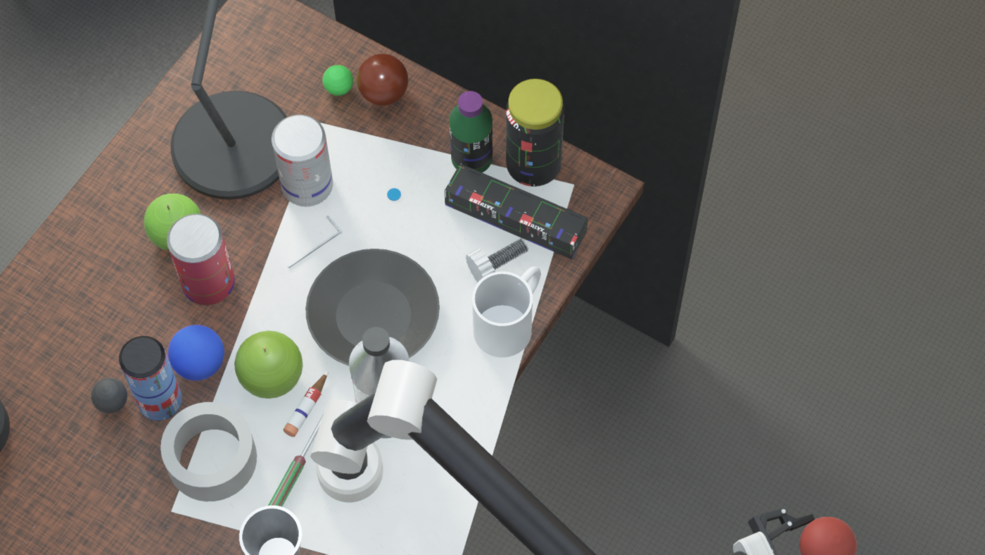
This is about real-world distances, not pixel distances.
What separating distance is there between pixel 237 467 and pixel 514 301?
1.291 ft

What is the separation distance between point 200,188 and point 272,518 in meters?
0.470

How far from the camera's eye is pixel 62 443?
222.8 centimetres

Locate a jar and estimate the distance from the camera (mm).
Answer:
[534, 132], 2263 mm

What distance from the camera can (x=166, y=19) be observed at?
3497mm

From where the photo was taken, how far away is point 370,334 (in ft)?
6.767

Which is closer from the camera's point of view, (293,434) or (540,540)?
(540,540)

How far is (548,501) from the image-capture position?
10.043 feet

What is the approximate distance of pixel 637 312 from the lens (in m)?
3.147

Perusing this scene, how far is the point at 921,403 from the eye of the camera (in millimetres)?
3137

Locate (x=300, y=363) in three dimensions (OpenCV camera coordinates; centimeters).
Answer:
(-22.8, 10.2, 222.2)

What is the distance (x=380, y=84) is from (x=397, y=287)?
0.269 m

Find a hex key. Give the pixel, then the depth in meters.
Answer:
[321, 244], 2.342 meters

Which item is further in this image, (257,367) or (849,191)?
(849,191)

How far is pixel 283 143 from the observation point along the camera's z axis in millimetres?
2272

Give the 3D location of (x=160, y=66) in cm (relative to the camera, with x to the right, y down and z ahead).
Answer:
(-61.3, -38.9, 344.9)

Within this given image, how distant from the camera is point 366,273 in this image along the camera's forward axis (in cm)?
231.8

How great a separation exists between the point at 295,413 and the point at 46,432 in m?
0.299

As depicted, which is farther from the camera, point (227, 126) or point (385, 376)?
point (227, 126)
